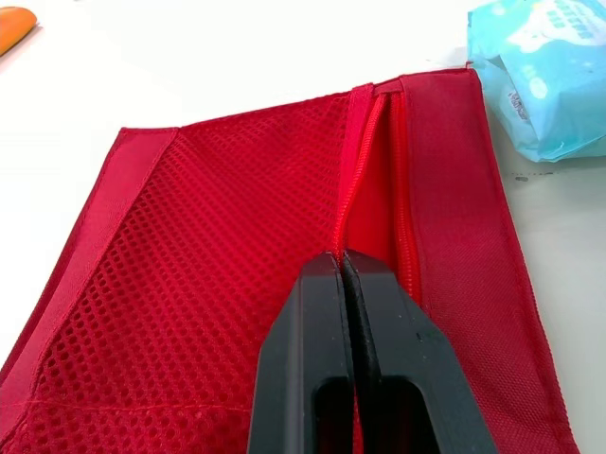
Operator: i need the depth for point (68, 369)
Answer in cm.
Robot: It's about 11.7 centimeters away.
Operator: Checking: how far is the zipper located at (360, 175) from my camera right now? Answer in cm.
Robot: 12.7 centimeters from the camera.
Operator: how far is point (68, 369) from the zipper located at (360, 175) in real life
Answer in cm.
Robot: My estimate is 11.4 centimeters.
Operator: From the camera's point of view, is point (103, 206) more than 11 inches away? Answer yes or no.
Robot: no
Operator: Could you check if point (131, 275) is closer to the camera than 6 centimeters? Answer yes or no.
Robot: no
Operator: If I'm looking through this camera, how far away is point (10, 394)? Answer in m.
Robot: The camera is 0.116 meters from point (10, 394).
